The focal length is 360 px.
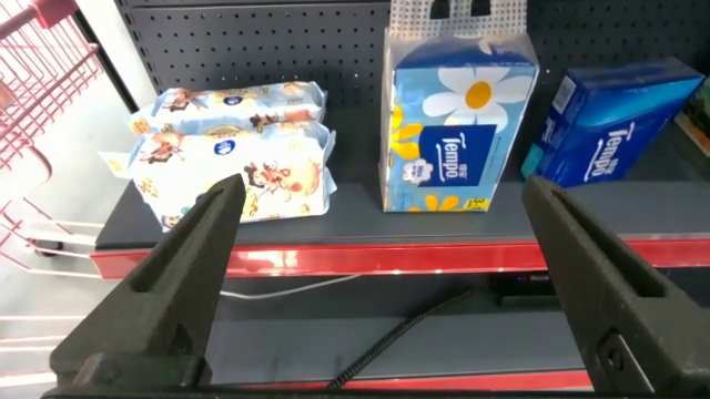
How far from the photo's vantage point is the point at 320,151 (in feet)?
1.340

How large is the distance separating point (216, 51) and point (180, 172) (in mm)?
265

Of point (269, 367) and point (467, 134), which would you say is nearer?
point (467, 134)

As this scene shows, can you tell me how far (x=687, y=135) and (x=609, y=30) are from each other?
0.695 feet

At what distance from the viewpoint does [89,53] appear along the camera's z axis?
0.500 metres

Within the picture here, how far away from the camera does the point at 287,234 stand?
0.452m

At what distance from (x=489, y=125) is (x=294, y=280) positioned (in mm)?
603

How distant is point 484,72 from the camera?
335 millimetres

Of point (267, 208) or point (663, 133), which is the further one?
point (663, 133)

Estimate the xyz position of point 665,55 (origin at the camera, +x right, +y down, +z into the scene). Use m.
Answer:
(0.486, -0.225, 0.578)

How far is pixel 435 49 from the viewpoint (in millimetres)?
343

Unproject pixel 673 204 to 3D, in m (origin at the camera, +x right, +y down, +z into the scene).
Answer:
(0.432, 0.007, 0.499)

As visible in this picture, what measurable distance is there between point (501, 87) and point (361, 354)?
0.587 meters

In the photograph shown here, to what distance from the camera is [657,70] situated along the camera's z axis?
0.423 meters

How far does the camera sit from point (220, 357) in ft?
2.414

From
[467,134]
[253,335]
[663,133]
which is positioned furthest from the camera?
[253,335]

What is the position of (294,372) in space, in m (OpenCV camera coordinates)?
(-0.118, 0.340, 0.716)

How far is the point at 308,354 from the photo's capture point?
2.425 feet

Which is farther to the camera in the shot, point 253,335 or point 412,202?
point 253,335

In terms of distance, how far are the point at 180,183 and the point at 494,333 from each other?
66.7 centimetres

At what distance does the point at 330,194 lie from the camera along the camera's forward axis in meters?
0.497

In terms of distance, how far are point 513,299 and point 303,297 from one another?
0.453 meters

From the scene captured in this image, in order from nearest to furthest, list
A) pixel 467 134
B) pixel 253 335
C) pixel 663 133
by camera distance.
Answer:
pixel 467 134, pixel 663 133, pixel 253 335
